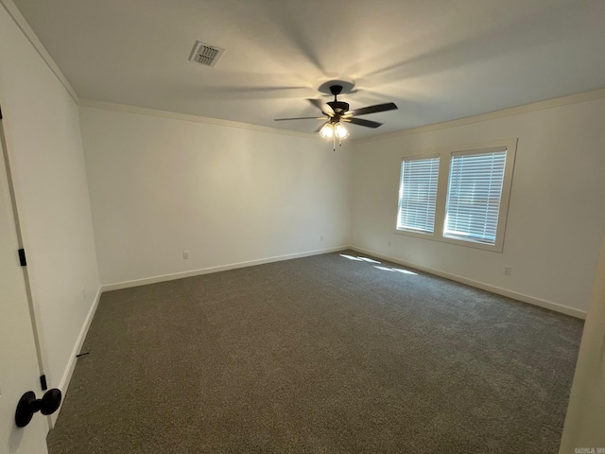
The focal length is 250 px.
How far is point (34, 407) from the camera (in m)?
0.63
